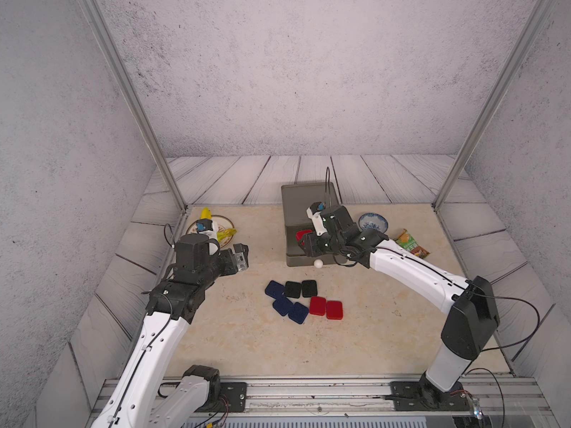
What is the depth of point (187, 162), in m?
1.097
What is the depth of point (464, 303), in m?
0.449
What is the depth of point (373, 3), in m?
0.721
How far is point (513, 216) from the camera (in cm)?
84.5
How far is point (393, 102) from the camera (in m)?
0.922
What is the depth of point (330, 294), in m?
0.958
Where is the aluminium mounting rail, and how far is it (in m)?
(493, 397), 0.758 m
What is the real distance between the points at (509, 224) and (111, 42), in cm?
131.9
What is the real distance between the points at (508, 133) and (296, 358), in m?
0.973
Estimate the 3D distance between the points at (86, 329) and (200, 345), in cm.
30.6
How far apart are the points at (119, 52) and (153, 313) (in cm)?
79.3
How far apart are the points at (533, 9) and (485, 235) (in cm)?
66.6
